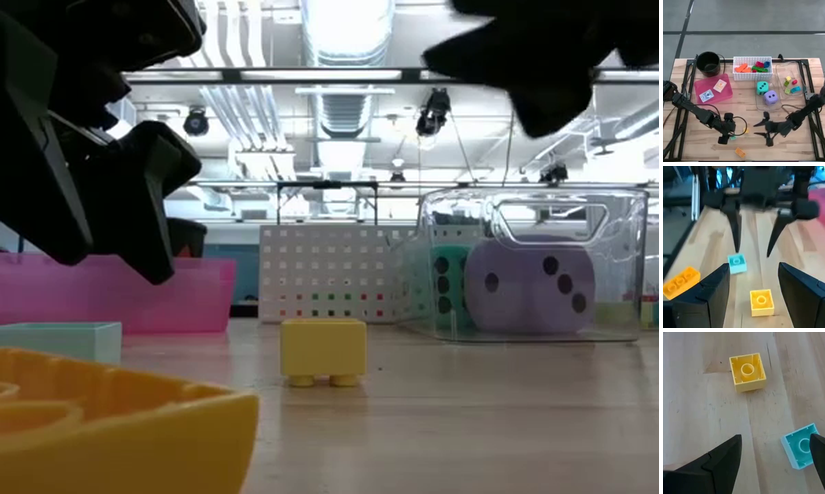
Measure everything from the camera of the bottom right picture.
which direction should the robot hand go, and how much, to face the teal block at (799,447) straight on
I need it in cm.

Right: 2.2 cm and down: 1.7 cm

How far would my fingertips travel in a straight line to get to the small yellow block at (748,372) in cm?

7.8 cm

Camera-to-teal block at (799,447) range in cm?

13.0 cm

